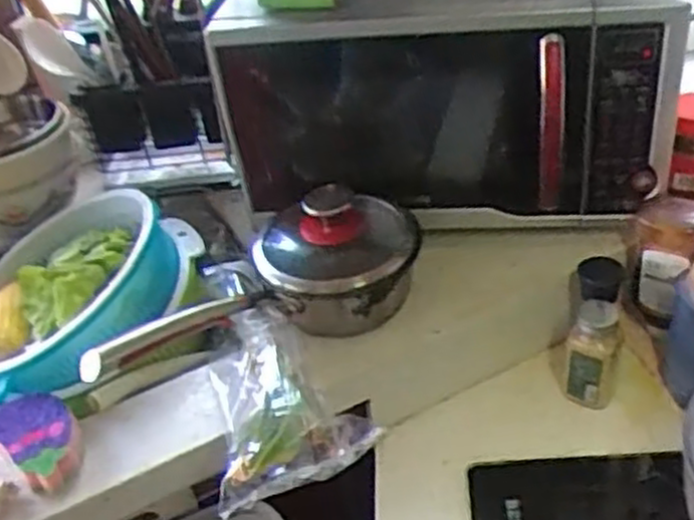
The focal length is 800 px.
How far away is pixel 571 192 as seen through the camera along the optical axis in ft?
2.900

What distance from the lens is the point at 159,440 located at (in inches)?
30.10

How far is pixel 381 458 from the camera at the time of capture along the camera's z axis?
2.764 feet

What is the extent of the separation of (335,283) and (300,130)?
450 millimetres

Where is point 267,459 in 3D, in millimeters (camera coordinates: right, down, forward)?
(-60, 152, 611)

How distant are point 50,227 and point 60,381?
0.868ft

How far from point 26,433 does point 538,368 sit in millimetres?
536

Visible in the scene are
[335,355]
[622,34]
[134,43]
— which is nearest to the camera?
[622,34]

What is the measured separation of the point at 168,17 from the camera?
104.9 cm

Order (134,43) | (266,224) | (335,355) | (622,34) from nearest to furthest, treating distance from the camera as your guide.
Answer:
1. (622,34)
2. (335,355)
3. (266,224)
4. (134,43)

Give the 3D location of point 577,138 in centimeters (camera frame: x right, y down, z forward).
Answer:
(25.0, -13.2, 85.1)

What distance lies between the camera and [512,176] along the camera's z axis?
0.910 metres

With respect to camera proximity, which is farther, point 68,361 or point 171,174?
point 171,174

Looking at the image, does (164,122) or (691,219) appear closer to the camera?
(691,219)

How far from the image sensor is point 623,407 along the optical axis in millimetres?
881

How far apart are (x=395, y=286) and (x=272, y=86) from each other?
0.432 metres

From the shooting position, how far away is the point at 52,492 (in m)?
0.729

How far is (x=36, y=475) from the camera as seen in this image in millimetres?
730

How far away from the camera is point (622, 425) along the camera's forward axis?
0.831 metres

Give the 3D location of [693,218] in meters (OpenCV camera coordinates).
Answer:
(0.368, -0.044, 0.830)

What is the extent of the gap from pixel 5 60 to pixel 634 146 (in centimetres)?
82.2

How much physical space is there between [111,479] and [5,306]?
0.931 ft
